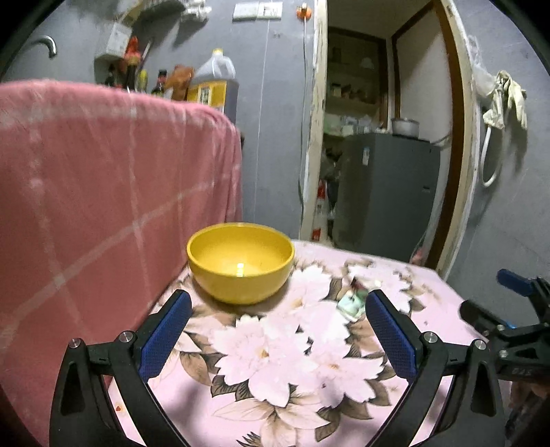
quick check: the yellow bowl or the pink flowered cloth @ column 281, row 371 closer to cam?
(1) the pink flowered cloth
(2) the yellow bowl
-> (1) the pink flowered cloth
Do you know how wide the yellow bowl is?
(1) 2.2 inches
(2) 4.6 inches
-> (2) 4.6 inches
